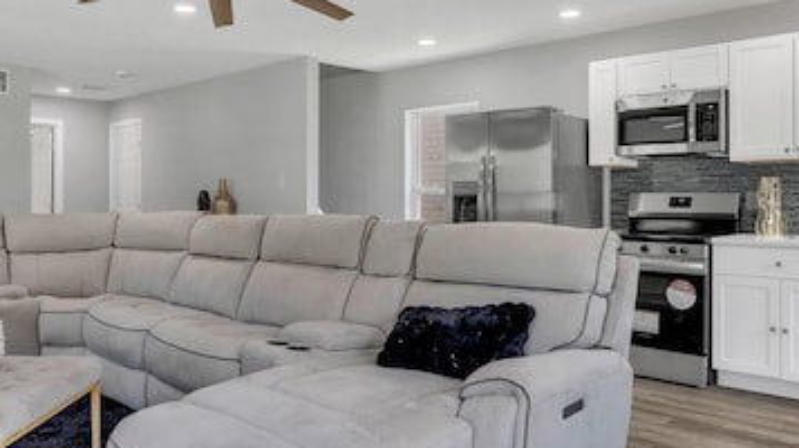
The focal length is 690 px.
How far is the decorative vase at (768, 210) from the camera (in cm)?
433.2
